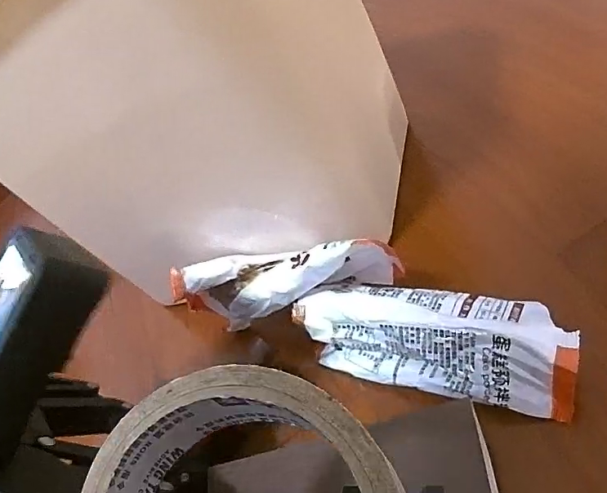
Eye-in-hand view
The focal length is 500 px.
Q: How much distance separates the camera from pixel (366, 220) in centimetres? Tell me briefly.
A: Approximately 29.0 centimetres.
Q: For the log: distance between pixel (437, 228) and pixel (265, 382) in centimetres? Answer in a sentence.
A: It's about 19.2 centimetres.
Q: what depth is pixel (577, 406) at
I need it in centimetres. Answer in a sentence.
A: I'd estimate 18.8 centimetres.
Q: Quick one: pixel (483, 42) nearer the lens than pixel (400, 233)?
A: No.
